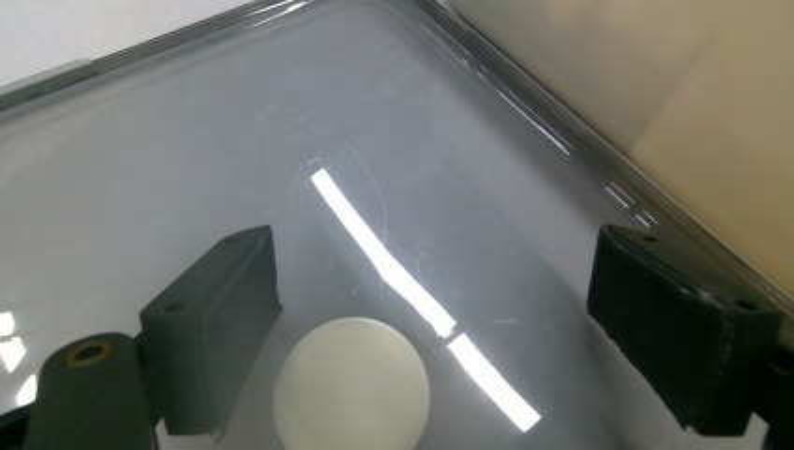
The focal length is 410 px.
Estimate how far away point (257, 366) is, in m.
0.100
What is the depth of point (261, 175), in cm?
12.8
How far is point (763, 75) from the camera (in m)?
0.085
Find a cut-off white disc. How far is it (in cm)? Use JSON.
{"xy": [351, 398], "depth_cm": 9.3}
